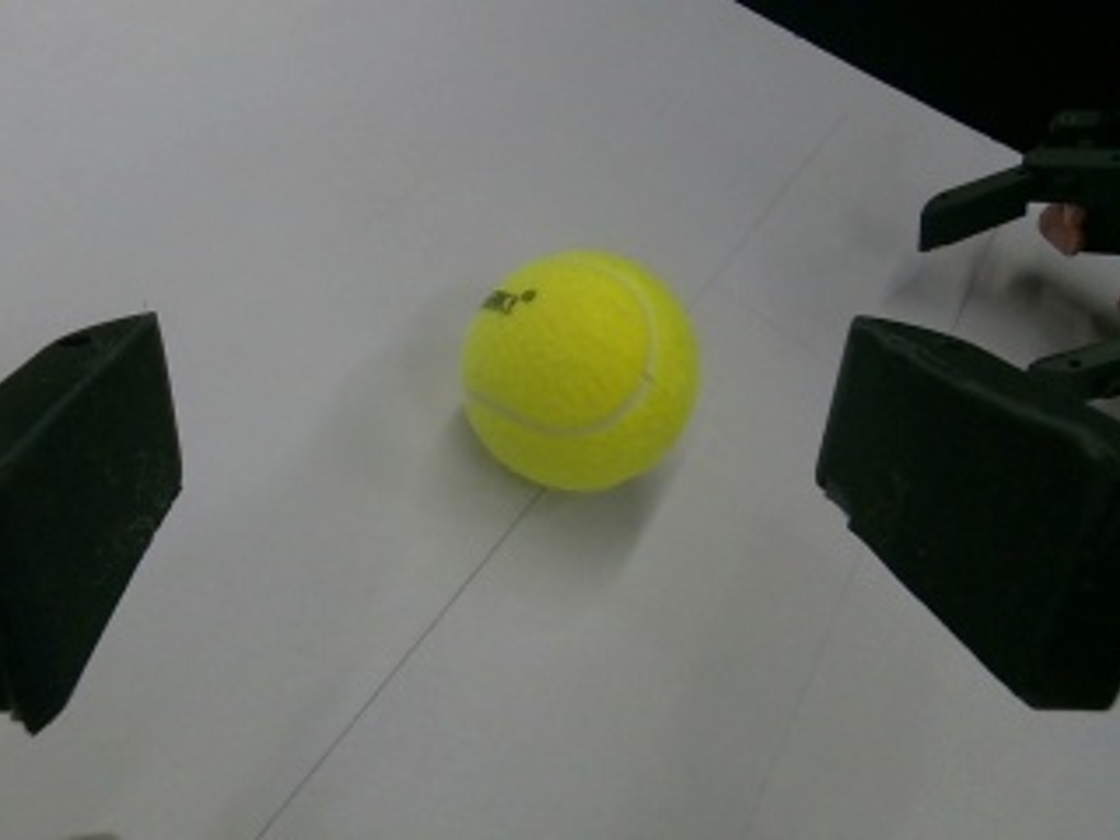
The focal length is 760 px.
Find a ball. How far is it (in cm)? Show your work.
Position in the image: (582, 369)
Edge pixels: (579, 253), (579, 491)
Apparent span = 491 - 253 = 238 px
Physical span ≈ 6.3 cm
Distance from the camera = focal length * physical span / apparent span = 760 * 6.3 / 238 = 20.1 cm
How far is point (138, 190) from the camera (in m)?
0.267
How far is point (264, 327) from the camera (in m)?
0.245
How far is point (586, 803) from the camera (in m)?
0.184
